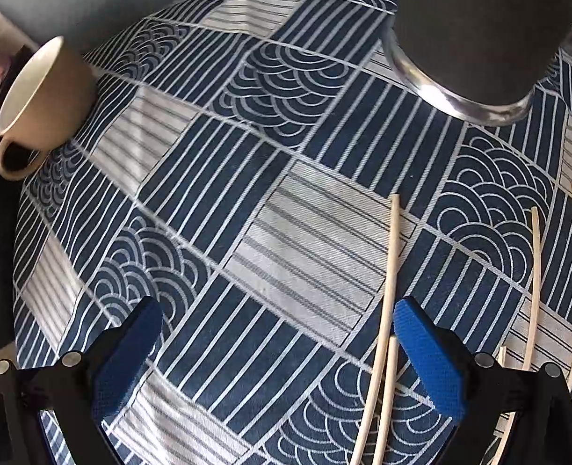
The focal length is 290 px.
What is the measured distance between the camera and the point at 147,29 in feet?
0.685

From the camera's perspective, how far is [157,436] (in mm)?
130

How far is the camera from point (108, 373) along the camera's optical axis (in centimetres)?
6.4

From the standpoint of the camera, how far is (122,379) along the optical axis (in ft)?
0.231

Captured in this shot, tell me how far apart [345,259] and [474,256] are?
67 mm

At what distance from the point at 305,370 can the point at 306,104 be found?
144mm

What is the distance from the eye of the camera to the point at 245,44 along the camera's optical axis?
0.580 ft

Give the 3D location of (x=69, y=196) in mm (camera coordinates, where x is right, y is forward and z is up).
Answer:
(-170, 179, 27)

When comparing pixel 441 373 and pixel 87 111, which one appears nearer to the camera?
pixel 441 373

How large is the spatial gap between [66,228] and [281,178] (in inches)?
6.64

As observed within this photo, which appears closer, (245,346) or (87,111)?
(245,346)

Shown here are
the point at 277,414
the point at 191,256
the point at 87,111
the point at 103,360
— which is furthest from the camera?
the point at 87,111

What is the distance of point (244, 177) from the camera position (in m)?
0.153

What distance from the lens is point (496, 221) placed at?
0.404 feet

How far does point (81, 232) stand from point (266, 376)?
0.158m

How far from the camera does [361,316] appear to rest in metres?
0.128

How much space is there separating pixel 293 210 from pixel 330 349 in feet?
0.231

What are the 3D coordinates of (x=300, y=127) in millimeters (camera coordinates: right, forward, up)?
(9, 155, 59)

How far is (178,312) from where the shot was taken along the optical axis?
14.4cm

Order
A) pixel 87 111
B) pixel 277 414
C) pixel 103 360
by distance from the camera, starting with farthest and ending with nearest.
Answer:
pixel 87 111
pixel 277 414
pixel 103 360

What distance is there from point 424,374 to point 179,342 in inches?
4.73

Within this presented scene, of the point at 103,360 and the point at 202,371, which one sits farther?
the point at 202,371

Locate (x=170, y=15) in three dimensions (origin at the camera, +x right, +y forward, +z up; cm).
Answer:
(-11.3, 20.7, 21.2)
